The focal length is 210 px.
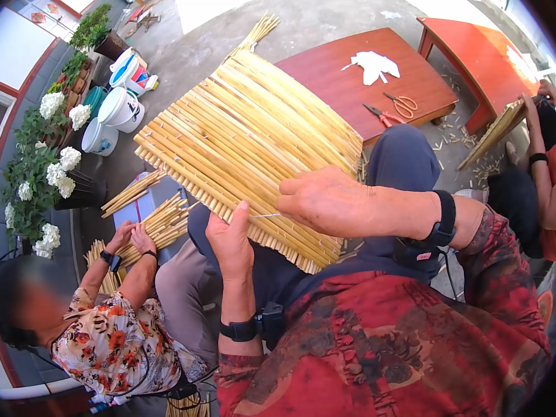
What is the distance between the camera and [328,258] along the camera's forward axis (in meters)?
0.406

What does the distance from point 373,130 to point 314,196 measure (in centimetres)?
47.9

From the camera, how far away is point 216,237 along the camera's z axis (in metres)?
0.284

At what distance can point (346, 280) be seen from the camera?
1.112ft

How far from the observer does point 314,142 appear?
1.469ft

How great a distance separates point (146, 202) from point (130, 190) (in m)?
0.111

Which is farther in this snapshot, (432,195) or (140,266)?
(140,266)

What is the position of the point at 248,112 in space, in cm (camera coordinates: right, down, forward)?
(-5.2, -17.8, 36.6)

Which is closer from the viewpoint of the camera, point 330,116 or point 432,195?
point 432,195

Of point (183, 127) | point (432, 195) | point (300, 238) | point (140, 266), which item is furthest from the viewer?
point (140, 266)

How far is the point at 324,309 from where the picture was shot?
28.9 cm

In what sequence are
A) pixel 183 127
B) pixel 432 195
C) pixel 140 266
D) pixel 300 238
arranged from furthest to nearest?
pixel 140 266 → pixel 300 238 → pixel 183 127 → pixel 432 195

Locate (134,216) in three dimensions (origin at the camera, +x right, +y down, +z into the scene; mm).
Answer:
(-618, 34, 774)

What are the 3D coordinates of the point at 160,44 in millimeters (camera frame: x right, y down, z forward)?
(-990, -1430, 1232)

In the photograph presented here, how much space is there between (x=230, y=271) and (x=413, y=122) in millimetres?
674

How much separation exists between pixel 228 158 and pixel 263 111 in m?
0.144

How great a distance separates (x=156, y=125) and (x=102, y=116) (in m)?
1.210

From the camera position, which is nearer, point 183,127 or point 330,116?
point 183,127

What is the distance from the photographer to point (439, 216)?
7.42 inches

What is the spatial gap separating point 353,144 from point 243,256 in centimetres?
42.5

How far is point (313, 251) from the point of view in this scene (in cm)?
38.5

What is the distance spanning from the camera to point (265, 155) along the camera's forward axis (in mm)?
362

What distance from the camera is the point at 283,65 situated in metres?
0.676
